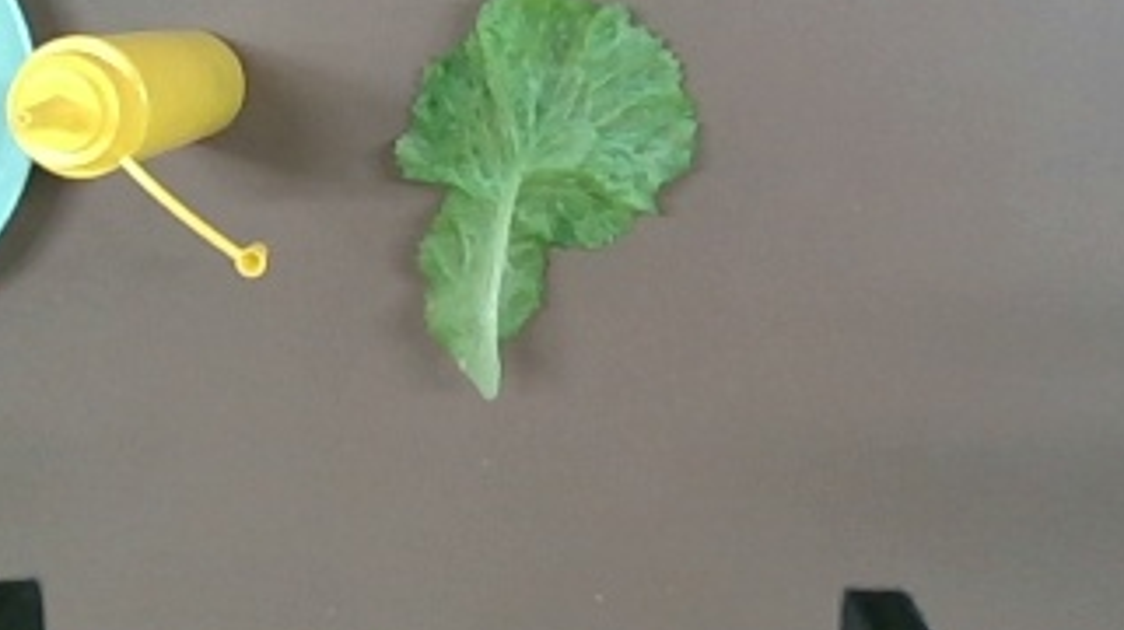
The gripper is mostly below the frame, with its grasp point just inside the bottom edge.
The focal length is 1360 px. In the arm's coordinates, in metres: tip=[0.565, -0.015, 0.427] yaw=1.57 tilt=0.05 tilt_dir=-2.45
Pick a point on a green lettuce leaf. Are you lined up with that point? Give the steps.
Green lettuce leaf: at (554, 124)
Going straight down, the gripper lands at: (543, 195)
Offset right in the image ≈ 0.006 m
Offset up in the image ≈ 0.031 m
Image right, in the arm's axes = (cos(yaw), sin(yaw)) = (cos(1.57), sin(1.57)) = (0.001, 1.000)
Image up, in the arm's axes = (-sin(yaw), cos(yaw)) = (-1.000, 0.001)
Move = offset right * image right + offset up * image up = 0.006 * (0.001, 1.000) + 0.031 * (-1.000, 0.001) = (-0.031, 0.006) m
Goal = tip + move = (0.565, -0.015) + (-0.031, 0.006) = (0.534, -0.009) m
Length of the move = sqrt((-0.031)^2 + 0.006^2) = 0.032 m
Lined up (within 0.02 m)? 0.032 >= 0.02, so no
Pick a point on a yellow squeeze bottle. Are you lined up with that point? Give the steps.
Yellow squeeze bottle: at (96, 103)
Going straight down, the gripper lands at: (543, 195)
Offset right in the image ≈ -0.140 m
Offset up in the image ≈ 0.049 m
Image right, in the arm's axes = (cos(yaw), sin(yaw)) = (cos(1.57), sin(1.57)) = (0.001, 1.000)
Image up, in the arm's axes = (-sin(yaw), cos(yaw)) = (-1.000, 0.001)
Move = offset right * image right + offset up * image up = -0.140 * (0.001, 1.000) + 0.049 * (-1.000, 0.001) = (-0.049, -0.140) m
Goal = tip + move = (0.565, -0.015) + (-0.049, -0.140) = (0.516, -0.155) m
Length of the move = sqrt((-0.049)^2 + (-0.140)^2) = 0.148 m
Lined up (within 0.02 m)? 0.148 >= 0.02, so no
